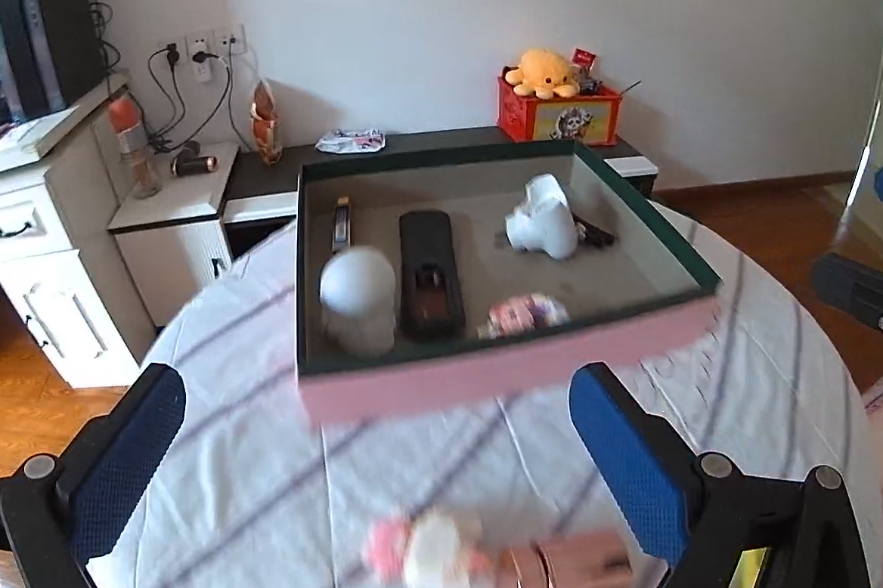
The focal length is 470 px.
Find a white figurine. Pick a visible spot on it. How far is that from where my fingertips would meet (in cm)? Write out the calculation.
Where the fingertips would meet: at (372, 353), depth ~ 13.1 cm
White figurine: at (543, 219), depth ~ 34.5 cm
Forward = object depth - fingertip depth = 34.5 - 13.1 = 21.4 cm
Right of the fingertips ~ 13.2 cm
Down from the fingertips ~ -4.5 cm
Distance = sqrt(forward**2 + right**2 + down**2) = sqrt(21.4**2 + 13.2**2 + (-4.5)**2) = 25.5 cm
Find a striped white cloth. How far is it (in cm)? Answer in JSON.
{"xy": [249, 461], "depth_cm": 23.9}
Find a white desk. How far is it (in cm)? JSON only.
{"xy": [7, 181], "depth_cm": 74.9}
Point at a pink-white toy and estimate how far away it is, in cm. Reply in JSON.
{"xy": [430, 555], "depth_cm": 17.0}
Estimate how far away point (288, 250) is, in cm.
40.7
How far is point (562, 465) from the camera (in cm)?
22.3
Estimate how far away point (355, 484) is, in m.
0.23
